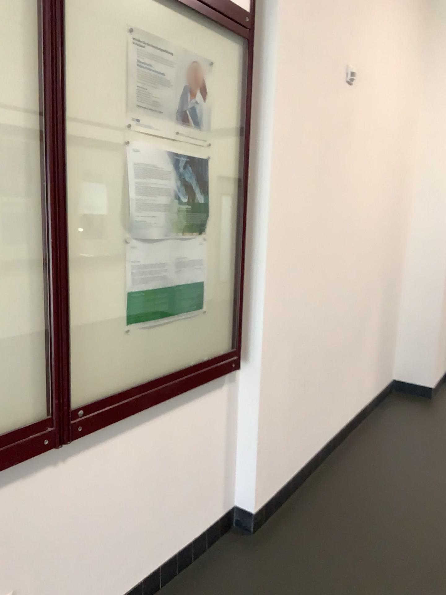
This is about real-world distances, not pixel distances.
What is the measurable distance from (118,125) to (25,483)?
1.06 metres

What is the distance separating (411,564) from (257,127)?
196 cm

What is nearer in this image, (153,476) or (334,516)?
(153,476)

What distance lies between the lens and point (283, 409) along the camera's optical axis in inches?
98.1

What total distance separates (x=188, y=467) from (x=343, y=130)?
1910 mm

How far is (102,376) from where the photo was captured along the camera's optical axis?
5.13 ft

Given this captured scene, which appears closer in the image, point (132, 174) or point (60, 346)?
point (60, 346)

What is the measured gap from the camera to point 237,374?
224 centimetres

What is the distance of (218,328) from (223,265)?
259 millimetres

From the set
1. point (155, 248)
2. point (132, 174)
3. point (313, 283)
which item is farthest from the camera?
point (313, 283)

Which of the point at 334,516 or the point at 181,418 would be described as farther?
the point at 334,516

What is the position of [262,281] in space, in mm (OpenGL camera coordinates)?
(165, 62, -2145)

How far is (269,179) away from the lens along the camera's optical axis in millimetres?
2090

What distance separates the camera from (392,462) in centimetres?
300

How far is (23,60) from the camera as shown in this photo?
122cm

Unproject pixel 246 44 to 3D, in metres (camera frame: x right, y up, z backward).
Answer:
(0.09, 0.98, -1.95)

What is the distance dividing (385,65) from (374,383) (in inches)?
88.5

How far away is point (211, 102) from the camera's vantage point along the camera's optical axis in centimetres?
184

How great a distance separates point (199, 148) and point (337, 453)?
2112mm

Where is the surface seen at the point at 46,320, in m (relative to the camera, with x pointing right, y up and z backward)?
(-0.48, -0.07, -1.35)

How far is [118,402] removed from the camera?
1597 mm

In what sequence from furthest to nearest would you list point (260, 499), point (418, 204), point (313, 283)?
point (418, 204), point (313, 283), point (260, 499)

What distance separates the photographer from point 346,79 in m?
2.65
